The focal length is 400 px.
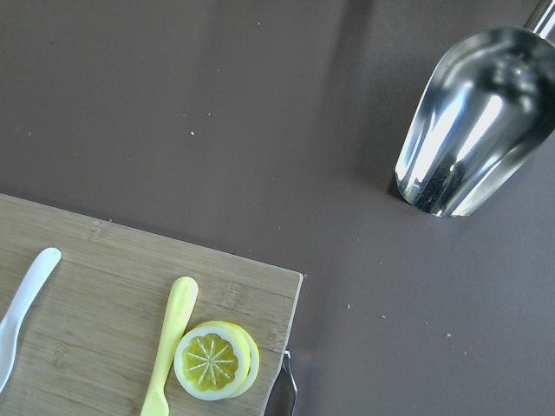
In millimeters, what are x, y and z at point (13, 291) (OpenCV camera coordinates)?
(-236, 76, 355)

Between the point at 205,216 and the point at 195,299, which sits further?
the point at 205,216

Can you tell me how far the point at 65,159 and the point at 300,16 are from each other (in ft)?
0.842

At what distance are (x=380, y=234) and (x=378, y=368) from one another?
0.107 meters

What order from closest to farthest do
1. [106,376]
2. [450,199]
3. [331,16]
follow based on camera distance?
1. [450,199]
2. [106,376]
3. [331,16]

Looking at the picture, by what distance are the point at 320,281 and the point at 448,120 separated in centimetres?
16.3

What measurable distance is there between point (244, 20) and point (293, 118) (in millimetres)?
105

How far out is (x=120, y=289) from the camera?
341 millimetres

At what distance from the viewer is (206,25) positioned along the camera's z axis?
37.5 cm

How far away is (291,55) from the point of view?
360 millimetres

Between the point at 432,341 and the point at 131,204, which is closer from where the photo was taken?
the point at 432,341

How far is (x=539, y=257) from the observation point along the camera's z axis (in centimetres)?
31.3

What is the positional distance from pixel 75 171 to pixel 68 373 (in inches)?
7.07

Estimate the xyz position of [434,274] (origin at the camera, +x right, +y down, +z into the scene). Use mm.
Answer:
(125, 54, 323)

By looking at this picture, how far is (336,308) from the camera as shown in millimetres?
330

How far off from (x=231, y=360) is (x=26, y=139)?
289 millimetres

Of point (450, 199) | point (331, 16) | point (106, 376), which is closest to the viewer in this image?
point (450, 199)

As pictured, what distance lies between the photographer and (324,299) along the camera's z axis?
1.091ft

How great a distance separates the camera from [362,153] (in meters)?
0.341

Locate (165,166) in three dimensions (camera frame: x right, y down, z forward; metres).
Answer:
(-0.103, -0.036, 0.365)

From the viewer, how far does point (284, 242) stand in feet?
1.124

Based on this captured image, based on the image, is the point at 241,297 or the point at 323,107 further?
the point at 323,107

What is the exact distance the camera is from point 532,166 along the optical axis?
1.052 feet
